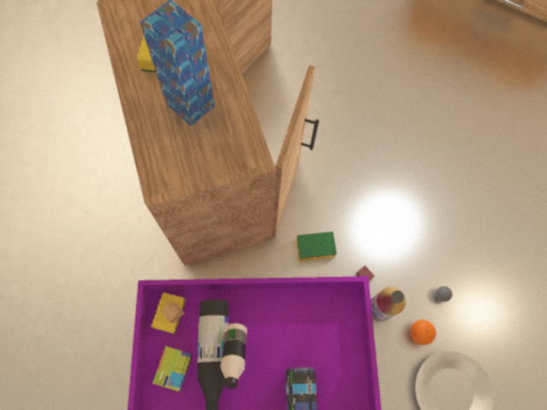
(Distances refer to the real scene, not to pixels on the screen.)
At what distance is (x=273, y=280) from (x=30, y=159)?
2.712 ft

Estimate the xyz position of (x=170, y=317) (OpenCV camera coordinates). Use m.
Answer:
(-0.259, 0.282, 1.176)

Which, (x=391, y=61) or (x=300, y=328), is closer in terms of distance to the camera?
(x=300, y=328)

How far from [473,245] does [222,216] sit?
758 millimetres

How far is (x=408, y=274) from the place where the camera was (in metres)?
1.310

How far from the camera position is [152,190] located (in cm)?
88.5

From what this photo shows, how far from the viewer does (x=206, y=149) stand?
3.017 feet

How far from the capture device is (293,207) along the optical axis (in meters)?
1.374

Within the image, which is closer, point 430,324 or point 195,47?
point 195,47

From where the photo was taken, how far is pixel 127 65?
38.88 inches

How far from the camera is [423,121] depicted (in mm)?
1492

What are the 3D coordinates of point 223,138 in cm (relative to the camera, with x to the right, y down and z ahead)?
(-9.9, -13.2, 93.0)

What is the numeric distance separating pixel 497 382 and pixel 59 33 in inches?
67.26

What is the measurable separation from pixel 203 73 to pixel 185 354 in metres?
0.714

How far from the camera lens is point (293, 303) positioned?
1.269m

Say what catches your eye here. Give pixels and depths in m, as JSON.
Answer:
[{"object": "sponge", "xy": [316, 246], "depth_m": 1.297}, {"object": "box", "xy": [173, 369], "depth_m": 1.174}, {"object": "bottle", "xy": [387, 303], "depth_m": 1.130}, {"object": "cube", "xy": [172, 312], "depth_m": 1.180}]

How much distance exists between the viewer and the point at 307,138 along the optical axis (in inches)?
57.43

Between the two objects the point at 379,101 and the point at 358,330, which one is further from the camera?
the point at 379,101
